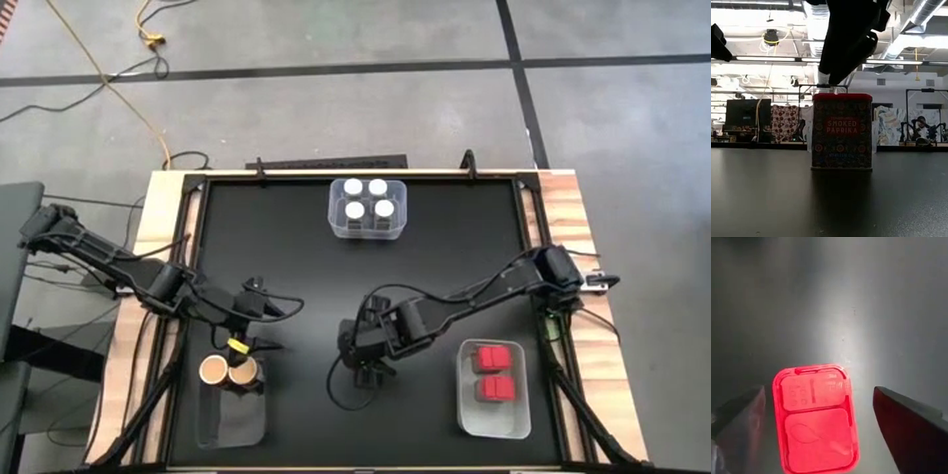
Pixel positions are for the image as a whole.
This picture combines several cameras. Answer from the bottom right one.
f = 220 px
How far off is the smoked paprika tin at (x=816, y=417) from whoever took this picture?
0.124 m
What's the z-distance of the surface at (x=846, y=252) from the camera?
0.233 m
Identify the one closer to the camera: the surface at (x=780, y=354) or the surface at (x=724, y=412).
the surface at (x=724, y=412)
Which is the more distant of the surface at (x=766, y=316) and the surface at (x=894, y=394)?
the surface at (x=766, y=316)
How far into the scene is the surface at (x=938, y=316), counting from the camera?
0.239 m
